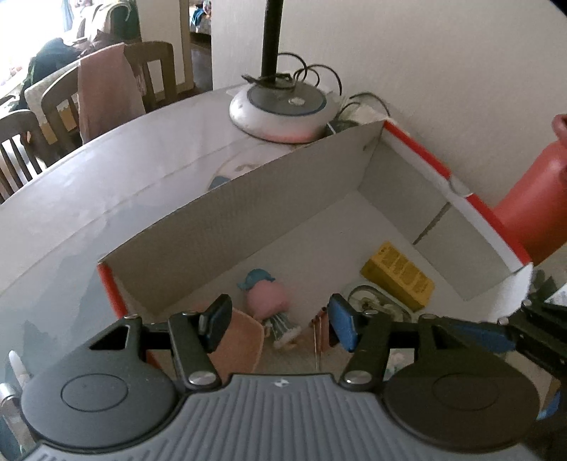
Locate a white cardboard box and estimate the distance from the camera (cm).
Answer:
(248, 213), 19.9 cm

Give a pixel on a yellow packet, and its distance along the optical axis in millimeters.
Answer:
(397, 277), 220 millimeters

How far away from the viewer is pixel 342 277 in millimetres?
248

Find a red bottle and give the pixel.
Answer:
(528,209)

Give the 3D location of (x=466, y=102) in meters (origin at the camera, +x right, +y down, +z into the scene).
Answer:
(0.308, -0.220, 0.317)

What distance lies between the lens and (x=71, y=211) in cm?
25.8

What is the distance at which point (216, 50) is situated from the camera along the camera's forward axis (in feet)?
2.447

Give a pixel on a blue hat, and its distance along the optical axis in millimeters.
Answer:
[258,276], 214 millimeters

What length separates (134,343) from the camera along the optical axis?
0.071 meters

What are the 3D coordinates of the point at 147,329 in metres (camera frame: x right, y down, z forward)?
(-0.051, 0.036, 0.088)

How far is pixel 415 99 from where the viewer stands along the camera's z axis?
1.293 feet

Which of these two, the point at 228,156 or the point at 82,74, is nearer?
the point at 228,156

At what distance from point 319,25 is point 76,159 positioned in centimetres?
53.6

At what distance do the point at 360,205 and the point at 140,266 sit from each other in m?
0.240

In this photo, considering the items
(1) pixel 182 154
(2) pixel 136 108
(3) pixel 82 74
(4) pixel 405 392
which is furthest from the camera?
(2) pixel 136 108

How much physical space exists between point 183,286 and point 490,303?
34.6 centimetres

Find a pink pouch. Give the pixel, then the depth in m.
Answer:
[237, 340], 0.189 m

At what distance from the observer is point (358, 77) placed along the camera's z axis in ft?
1.509

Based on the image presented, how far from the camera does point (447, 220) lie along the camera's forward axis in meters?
0.222

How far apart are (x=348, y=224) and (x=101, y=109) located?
30.45 inches

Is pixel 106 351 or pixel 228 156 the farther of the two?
pixel 228 156

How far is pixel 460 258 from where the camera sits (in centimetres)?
22.5
